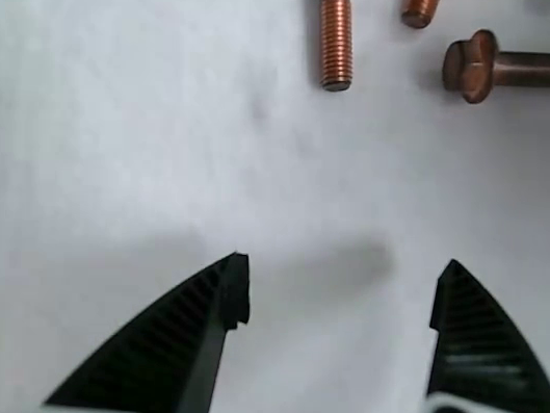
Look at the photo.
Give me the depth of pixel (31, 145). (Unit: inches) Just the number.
5.9
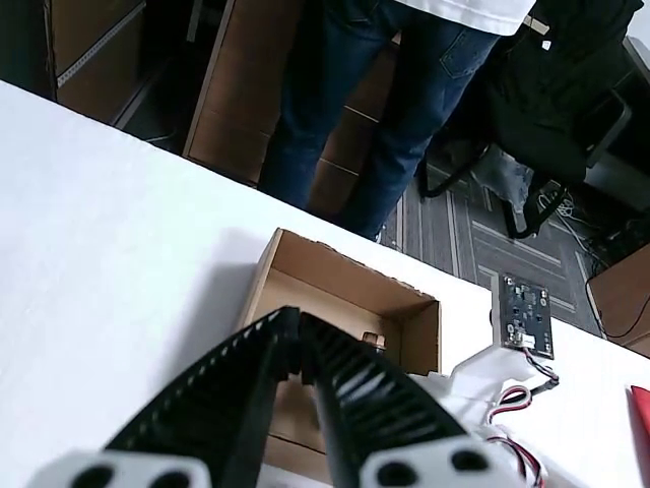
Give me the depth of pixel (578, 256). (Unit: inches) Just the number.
85.7
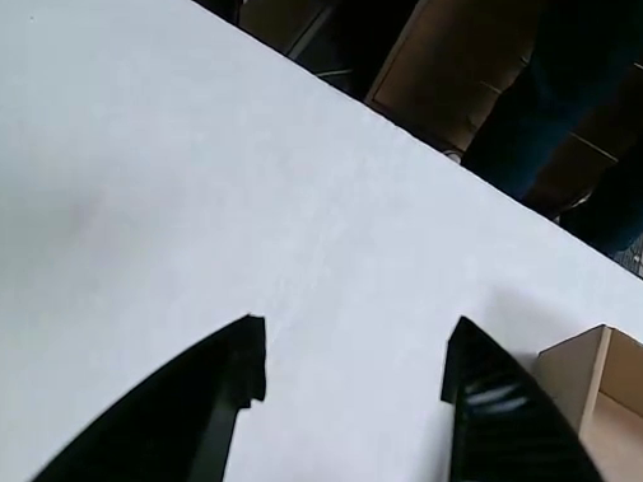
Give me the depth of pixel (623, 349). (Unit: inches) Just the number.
12.0
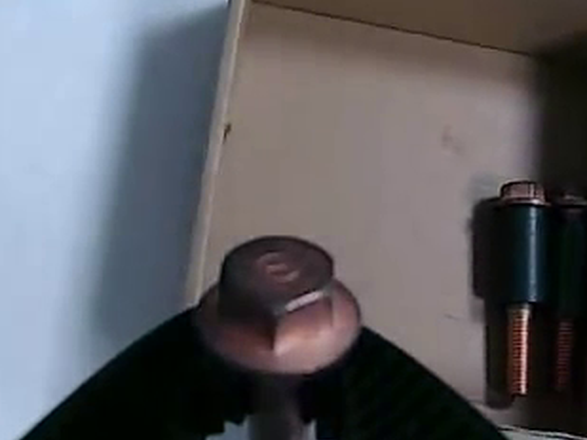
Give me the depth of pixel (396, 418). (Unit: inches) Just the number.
4.2
